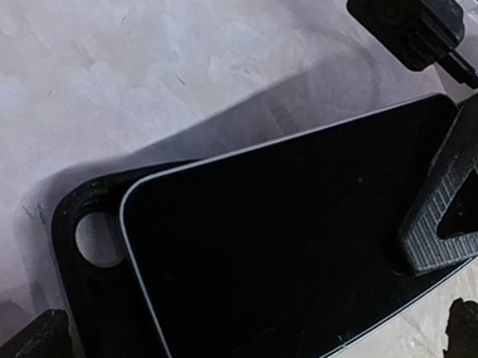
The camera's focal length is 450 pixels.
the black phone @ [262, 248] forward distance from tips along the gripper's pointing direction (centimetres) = 3.2
